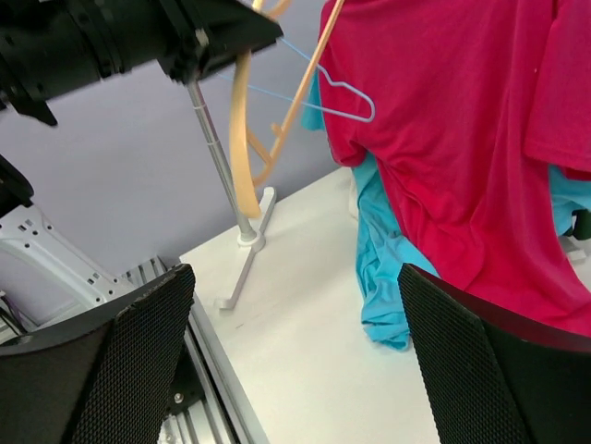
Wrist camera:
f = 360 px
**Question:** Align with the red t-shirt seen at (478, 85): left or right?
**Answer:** right

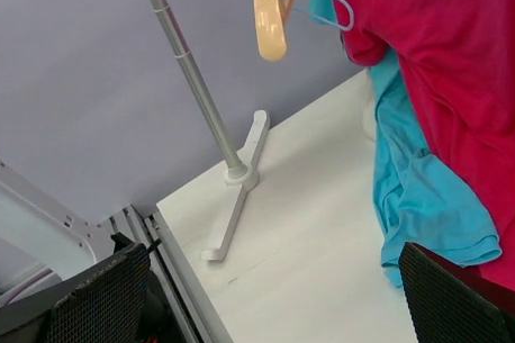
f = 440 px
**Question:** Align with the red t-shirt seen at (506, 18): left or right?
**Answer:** right

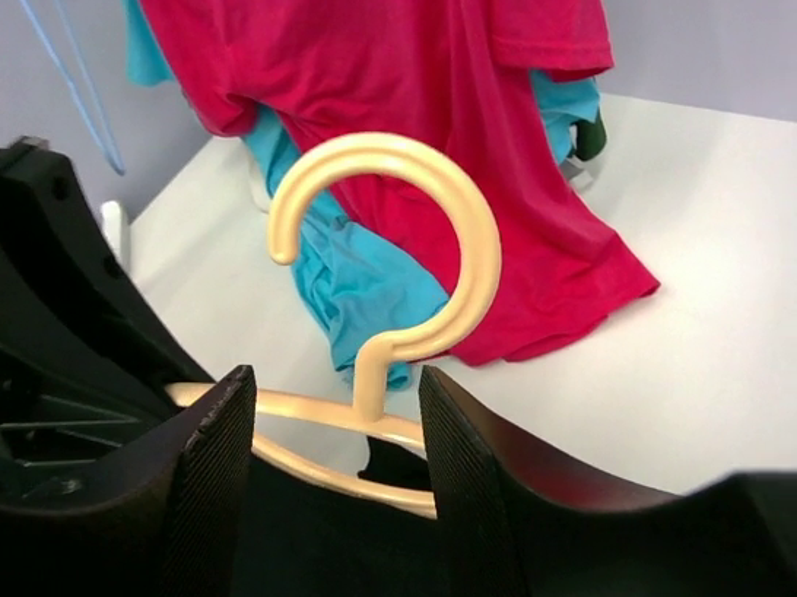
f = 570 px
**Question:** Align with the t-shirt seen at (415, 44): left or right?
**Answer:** right

